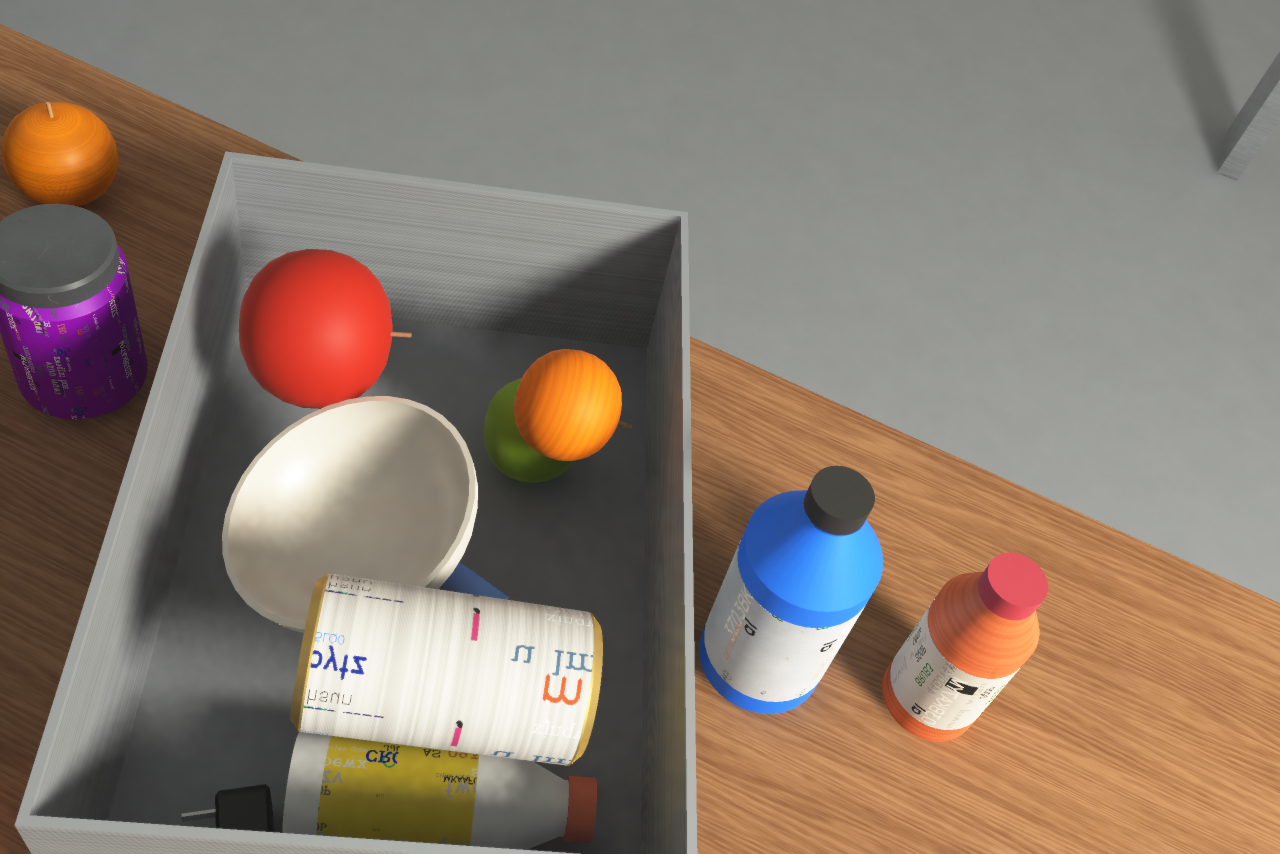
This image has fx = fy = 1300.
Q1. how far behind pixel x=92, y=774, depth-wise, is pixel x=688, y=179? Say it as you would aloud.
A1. one hundred sixty-seven centimetres

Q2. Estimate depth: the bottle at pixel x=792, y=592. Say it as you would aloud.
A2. sixty-one centimetres

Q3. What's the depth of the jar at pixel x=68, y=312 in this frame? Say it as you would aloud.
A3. sixty-seven centimetres

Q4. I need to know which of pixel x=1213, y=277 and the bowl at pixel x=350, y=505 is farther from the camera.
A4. pixel x=1213, y=277

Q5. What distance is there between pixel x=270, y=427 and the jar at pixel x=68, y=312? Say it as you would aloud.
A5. thirteen centimetres

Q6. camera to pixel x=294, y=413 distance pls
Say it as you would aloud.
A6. seventy-six centimetres

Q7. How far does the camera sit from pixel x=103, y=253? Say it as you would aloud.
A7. sixty-seven centimetres

